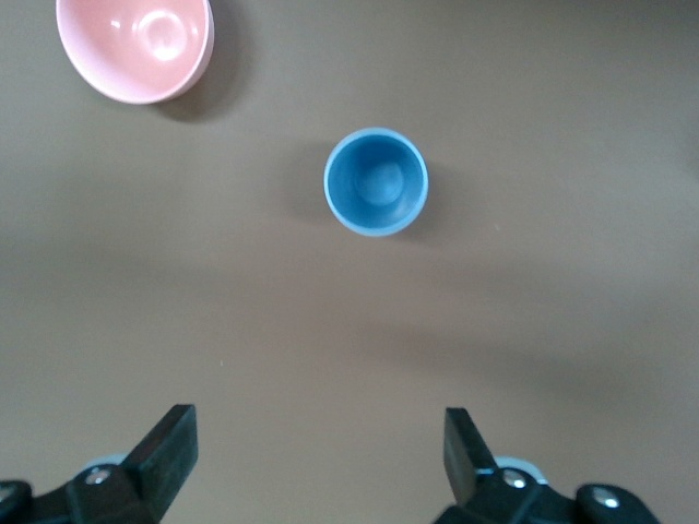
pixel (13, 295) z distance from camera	49 cm
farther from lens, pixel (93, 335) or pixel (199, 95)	Pixel (93, 335)
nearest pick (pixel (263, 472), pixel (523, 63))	Pixel (523, 63)
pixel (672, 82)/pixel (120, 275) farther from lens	Pixel (120, 275)
